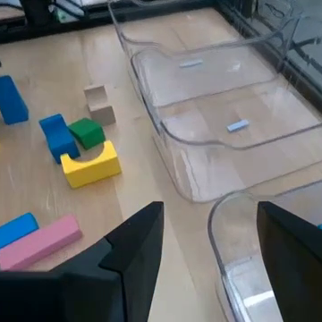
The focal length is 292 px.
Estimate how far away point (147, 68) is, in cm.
49.5
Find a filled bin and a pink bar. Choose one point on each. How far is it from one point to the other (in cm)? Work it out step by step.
Filled bin: at (299, 201), depth ≈ 31.7 cm
Pink bar: at (38, 241), depth ≈ 27.9 cm
Difference in the image plane ≈ 26.8 cm
Depth difference = 31.7 − 27.9 = 3.8 cm
Total distance = √(difference in the image plane² + depth difference²) = √(26.8² + 3.8²) = 27.1 cm
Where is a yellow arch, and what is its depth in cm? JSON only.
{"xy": [94, 164], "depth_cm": 32.3}
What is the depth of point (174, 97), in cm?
44.0
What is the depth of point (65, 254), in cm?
28.3
